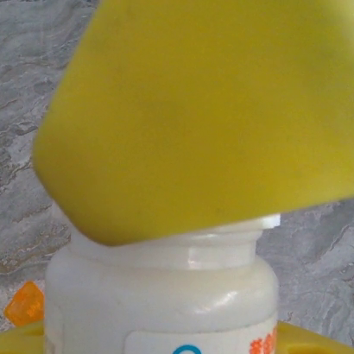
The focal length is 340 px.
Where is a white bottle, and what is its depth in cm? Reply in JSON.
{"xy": [159, 292], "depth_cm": 5.0}
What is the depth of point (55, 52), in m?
0.484
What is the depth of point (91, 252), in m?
0.056
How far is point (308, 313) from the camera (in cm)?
32.8
